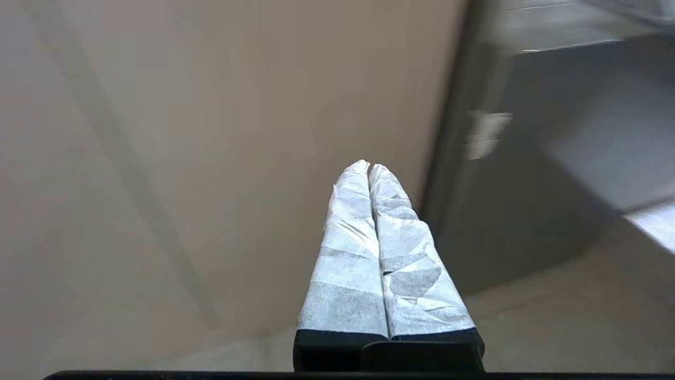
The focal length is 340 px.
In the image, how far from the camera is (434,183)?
733 mm

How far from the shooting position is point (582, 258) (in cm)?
116.9

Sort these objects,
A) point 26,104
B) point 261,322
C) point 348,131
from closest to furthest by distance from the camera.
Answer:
point 26,104
point 348,131
point 261,322

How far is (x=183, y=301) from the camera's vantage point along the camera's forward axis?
0.77m

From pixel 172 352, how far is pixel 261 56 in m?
0.84

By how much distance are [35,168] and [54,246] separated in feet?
0.54

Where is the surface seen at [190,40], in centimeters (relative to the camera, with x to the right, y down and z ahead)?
(-17.5, -18.3, 40.9)

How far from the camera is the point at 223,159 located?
543 millimetres

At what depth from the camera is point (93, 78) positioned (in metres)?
0.41

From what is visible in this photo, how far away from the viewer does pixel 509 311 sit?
1.05 metres

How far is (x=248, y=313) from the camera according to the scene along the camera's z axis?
89.3 cm

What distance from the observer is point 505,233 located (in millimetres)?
855

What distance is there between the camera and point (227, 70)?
445mm

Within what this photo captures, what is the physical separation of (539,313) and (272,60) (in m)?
1.06

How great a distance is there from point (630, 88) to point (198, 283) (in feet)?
3.03

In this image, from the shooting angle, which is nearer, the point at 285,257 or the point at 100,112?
the point at 100,112

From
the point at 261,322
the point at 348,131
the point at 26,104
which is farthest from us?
the point at 261,322

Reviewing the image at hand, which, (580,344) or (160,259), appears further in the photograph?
(580,344)

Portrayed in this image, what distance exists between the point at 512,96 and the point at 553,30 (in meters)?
0.13

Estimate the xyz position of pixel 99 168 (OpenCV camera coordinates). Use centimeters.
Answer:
(-33.9, -3.5, 48.8)

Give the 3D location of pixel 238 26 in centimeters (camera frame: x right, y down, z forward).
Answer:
(-11.8, -20.0, 41.1)

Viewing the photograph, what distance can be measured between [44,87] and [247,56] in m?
0.24

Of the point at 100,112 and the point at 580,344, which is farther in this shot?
the point at 580,344
